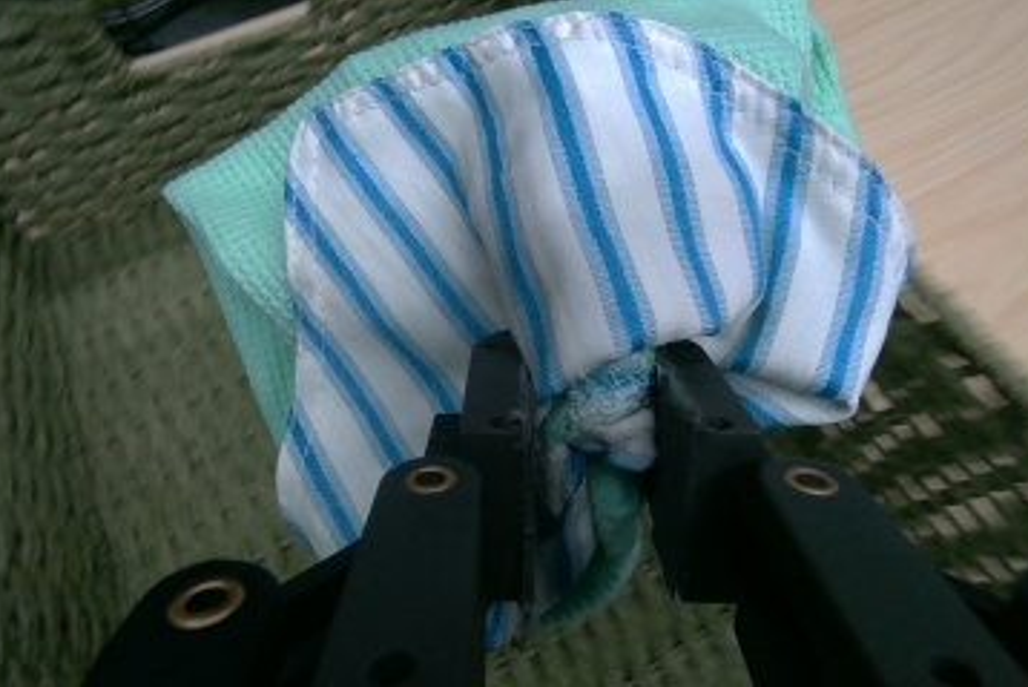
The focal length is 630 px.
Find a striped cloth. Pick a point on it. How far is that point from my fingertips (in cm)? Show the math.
Where the fingertips would meet: pixel (581, 383), depth ≈ 11.4 cm
Striped cloth: pixel (567, 188), depth ≈ 8.9 cm
Ahead = object depth - fingertip depth = 8.9 - 11.4 = -2.5 cm
Right of the fingertips ≈ -0.4 cm
Down from the fingertips ≈ -2.9 cm
Straight-line distance = √(ahead² + right² + down²) = √((-2.5)² + (-0.4)² + (-2.9)²) = 3.8 cm
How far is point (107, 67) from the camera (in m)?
0.25
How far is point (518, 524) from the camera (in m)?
0.08
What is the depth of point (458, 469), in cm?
7.3
